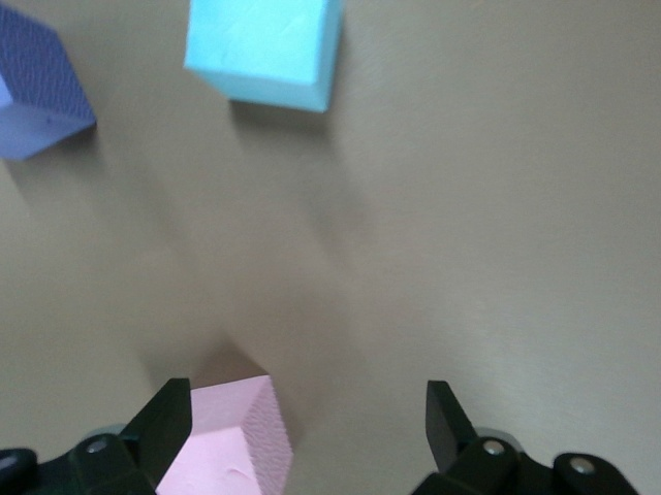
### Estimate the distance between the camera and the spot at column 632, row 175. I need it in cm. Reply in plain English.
The camera is 22.4 cm from the spot at column 632, row 175.

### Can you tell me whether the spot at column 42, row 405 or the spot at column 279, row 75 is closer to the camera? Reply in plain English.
the spot at column 279, row 75

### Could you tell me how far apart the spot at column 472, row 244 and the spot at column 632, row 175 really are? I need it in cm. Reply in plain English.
Best guess: 9.5 cm.

